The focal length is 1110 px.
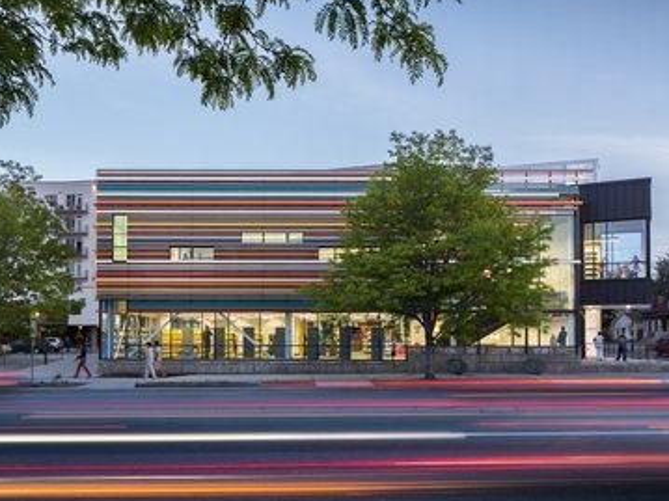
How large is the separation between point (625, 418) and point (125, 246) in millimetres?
31271

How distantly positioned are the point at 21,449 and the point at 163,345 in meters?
32.1

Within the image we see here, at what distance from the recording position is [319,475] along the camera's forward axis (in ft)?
39.4

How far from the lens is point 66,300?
45.6 metres

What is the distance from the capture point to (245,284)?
4699 cm

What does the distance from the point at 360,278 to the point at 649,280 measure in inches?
748

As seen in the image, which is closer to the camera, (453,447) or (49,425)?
(453,447)

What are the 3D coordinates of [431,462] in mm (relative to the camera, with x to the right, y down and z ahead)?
(1137, 2490, 13122)

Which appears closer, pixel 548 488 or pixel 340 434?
pixel 548 488

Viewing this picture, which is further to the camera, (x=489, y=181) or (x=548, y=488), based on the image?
(x=489, y=181)

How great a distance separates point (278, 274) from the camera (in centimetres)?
4721

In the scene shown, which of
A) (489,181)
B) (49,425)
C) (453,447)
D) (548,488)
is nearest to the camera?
(548,488)

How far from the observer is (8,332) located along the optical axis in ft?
151

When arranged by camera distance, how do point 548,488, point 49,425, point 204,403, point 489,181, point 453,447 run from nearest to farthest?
point 548,488 → point 453,447 → point 49,425 → point 204,403 → point 489,181

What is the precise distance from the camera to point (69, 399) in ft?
86.7

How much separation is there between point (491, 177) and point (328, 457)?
1089 inches

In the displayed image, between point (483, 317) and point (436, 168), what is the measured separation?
217 inches

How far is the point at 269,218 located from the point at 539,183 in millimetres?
12521

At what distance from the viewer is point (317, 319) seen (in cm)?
4690

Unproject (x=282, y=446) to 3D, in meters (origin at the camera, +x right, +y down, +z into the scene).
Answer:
(-0.69, 2.58, 14.74)

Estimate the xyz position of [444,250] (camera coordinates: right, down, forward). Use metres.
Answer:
(3.80, 0.00, 38.36)

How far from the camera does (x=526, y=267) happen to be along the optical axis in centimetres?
3852

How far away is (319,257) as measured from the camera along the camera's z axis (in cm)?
4746
